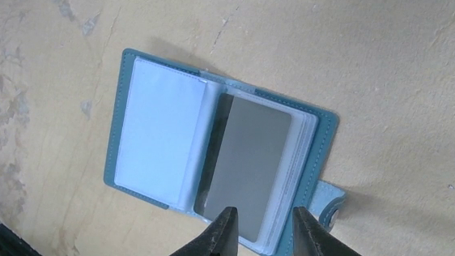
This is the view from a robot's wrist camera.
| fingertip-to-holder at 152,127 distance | 131 mm |
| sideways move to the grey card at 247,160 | 12 mm left |
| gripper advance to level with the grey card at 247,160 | 67 mm |
